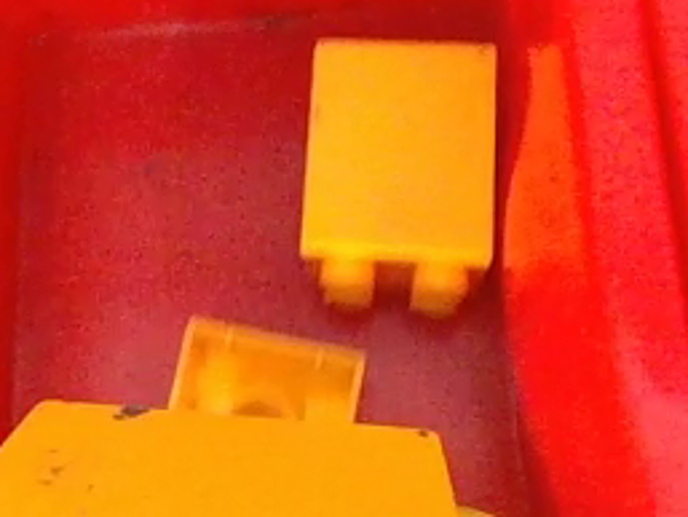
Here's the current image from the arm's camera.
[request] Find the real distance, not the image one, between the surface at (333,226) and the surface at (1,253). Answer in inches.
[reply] 2.8 inches.
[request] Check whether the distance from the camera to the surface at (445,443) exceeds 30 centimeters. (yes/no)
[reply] No.
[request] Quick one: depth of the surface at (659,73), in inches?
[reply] 5.5 inches.
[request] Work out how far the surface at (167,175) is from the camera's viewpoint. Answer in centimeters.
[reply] 21.6 centimeters.
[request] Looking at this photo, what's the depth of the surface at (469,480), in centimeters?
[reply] 20.1 centimeters.
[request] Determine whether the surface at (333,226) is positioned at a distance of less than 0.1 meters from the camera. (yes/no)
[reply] No.
